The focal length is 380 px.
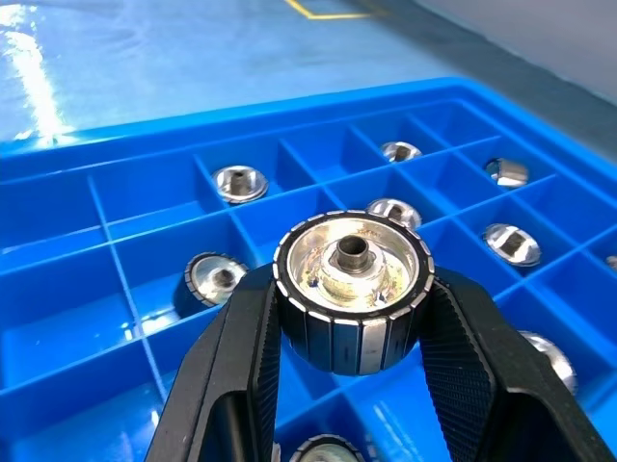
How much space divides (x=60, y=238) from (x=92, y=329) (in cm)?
5.4

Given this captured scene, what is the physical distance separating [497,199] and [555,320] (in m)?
0.079

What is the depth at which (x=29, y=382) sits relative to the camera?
0.408 feet

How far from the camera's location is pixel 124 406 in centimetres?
15.1

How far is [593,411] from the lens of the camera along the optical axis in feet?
0.446

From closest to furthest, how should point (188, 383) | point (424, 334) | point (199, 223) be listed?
point (188, 383) → point (424, 334) → point (199, 223)

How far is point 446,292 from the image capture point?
0.262 ft

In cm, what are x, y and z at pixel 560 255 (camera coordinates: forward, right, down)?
(21.0, 14.3, 1.4)

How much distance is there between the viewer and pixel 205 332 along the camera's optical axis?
7.1 cm

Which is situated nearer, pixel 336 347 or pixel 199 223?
pixel 336 347

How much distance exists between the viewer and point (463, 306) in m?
0.075

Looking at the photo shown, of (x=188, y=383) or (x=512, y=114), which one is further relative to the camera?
(x=512, y=114)

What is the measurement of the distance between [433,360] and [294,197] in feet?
0.426

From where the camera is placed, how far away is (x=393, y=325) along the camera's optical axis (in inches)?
3.00

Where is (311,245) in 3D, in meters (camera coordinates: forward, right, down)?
(0.094, 0.002, 0.004)

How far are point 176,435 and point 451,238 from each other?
187 mm

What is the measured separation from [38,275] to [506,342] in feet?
0.561

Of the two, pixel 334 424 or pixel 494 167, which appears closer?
pixel 334 424

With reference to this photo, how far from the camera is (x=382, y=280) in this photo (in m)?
0.082

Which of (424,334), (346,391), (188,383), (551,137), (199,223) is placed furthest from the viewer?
(551,137)

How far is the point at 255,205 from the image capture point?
7.53 inches

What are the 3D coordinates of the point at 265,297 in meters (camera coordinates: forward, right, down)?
(0.081, -0.008, 0.014)
